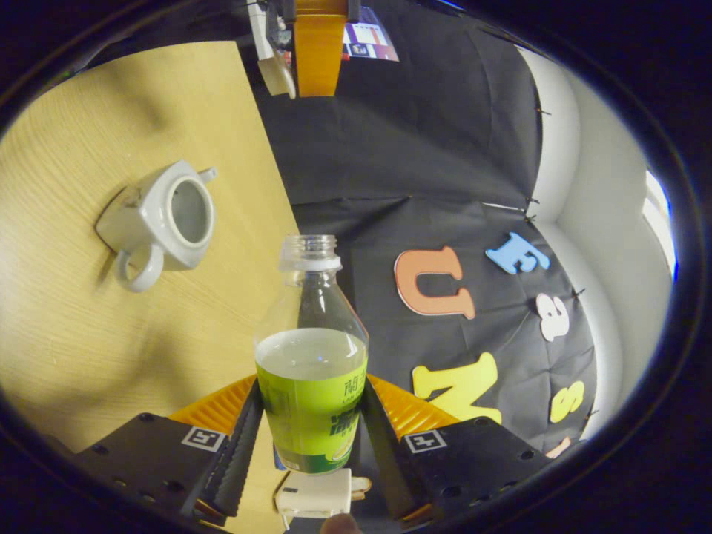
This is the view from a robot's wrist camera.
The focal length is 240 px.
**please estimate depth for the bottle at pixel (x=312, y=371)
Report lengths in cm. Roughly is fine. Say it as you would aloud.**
Nine centimetres.

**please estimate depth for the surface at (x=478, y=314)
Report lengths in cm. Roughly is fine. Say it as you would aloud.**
Eighty centimetres.

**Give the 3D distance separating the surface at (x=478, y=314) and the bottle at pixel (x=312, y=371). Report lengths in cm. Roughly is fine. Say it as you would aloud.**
Eighty-seven centimetres.

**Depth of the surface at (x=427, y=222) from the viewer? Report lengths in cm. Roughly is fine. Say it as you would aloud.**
One hundred five centimetres.

